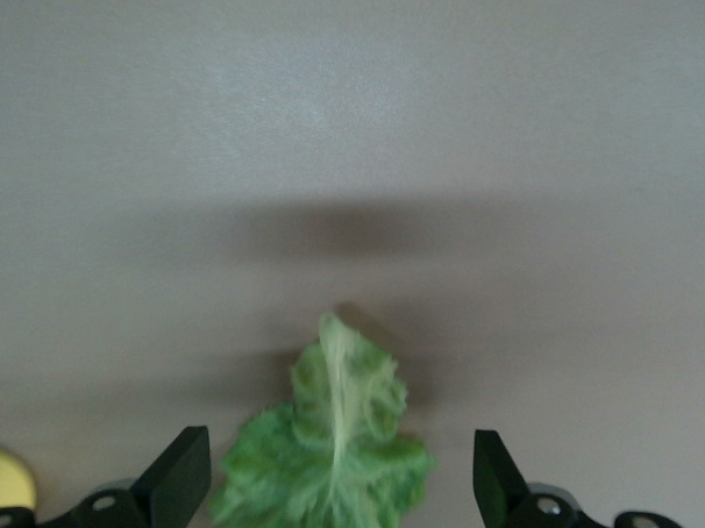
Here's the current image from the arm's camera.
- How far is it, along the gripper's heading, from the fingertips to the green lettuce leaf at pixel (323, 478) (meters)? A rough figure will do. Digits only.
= 0.07
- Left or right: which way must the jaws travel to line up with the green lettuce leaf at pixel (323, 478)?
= left
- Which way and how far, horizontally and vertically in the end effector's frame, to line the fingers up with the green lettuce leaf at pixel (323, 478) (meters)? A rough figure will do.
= left: 0.02 and down: 0.06
